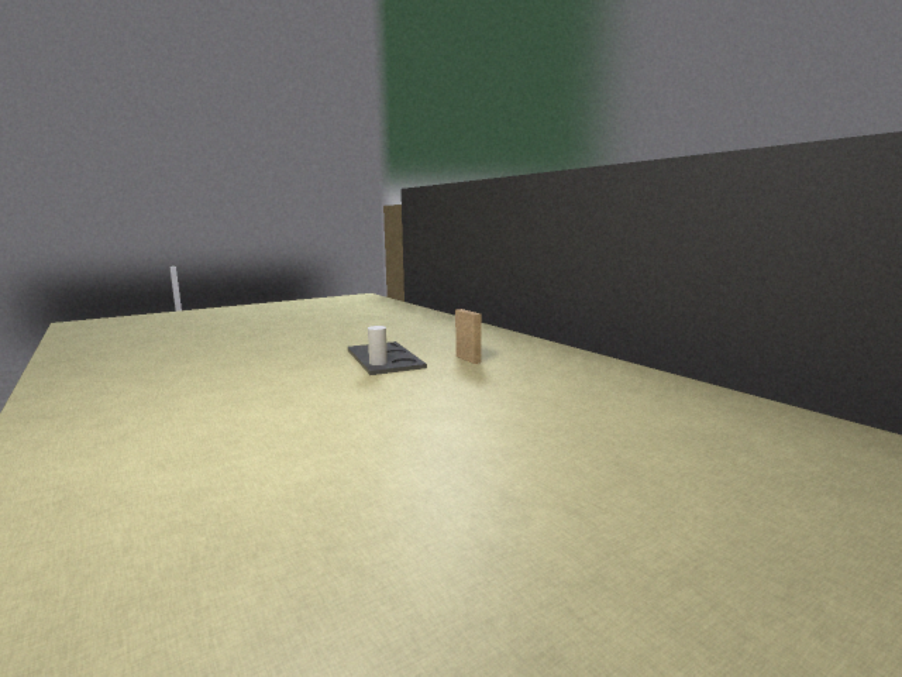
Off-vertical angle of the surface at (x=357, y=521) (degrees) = 90 degrees
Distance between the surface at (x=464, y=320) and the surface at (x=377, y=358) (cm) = 18 centimetres
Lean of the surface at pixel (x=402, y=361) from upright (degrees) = 89 degrees
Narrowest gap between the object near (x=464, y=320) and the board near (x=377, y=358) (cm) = 8 centimetres
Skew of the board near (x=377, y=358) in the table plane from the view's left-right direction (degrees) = 67 degrees
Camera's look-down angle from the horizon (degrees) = 13 degrees
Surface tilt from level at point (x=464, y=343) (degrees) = 90 degrees
